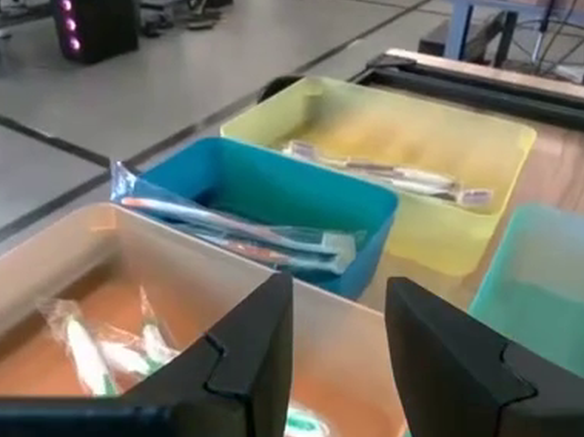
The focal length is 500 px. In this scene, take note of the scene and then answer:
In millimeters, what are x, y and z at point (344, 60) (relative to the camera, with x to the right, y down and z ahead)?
(366, -1101, 3471)

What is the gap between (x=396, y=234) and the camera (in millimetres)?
412

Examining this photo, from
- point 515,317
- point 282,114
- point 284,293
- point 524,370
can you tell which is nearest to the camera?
point 524,370

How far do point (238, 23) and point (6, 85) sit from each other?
6.383ft

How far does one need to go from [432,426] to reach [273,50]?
3809 millimetres

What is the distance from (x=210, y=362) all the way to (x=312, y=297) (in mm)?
230

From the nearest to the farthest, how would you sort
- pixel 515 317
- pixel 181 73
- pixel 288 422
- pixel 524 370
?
pixel 524 370, pixel 288 422, pixel 515 317, pixel 181 73

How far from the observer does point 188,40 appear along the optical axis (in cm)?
386.3

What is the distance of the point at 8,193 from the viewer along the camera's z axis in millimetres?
2055

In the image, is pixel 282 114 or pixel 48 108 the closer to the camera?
pixel 282 114

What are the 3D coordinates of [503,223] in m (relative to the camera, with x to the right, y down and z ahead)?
(0.199, 0.005, 0.466)

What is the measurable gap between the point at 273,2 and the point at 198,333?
16.565ft

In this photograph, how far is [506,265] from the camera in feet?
1.28

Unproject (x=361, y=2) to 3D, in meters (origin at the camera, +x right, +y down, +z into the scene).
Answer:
(0.696, -2.171, 4.979)

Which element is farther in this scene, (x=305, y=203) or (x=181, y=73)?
(x=181, y=73)

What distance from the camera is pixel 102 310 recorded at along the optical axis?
35.9 centimetres

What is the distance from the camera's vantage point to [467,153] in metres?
0.54

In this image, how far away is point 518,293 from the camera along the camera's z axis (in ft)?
1.27

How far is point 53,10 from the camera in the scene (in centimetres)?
330.1

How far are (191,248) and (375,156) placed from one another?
306 mm

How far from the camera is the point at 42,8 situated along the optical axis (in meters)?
3.53

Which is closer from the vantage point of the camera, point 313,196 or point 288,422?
point 288,422

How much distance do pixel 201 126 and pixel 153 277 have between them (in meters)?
2.34
